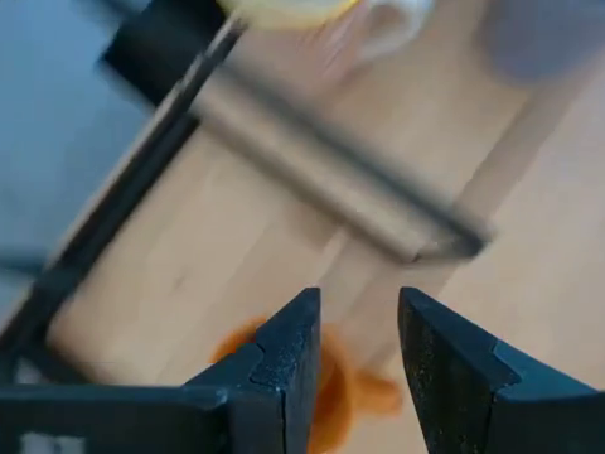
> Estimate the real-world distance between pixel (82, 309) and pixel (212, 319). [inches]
4.2 inches.
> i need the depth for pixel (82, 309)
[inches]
13.3 inches.
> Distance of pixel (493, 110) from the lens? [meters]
0.287 meters.
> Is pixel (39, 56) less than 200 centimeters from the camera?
Yes.
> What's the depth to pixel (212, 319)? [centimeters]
32.6 centimeters.
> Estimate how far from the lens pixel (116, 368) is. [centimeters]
32.8 centimeters.
